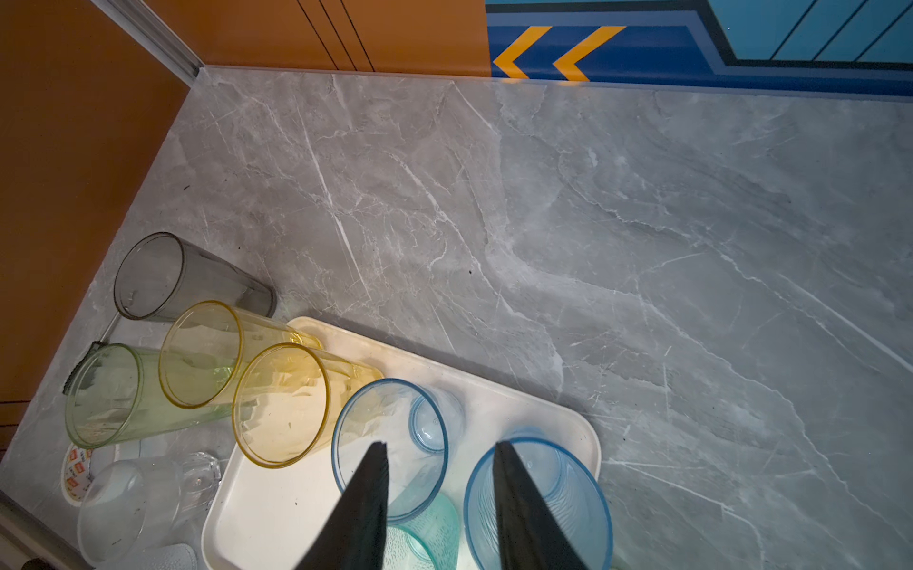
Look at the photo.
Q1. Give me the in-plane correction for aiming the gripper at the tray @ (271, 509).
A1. left by 0.193 m, down by 0.295 m

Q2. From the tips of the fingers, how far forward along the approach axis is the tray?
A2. 0.151 m

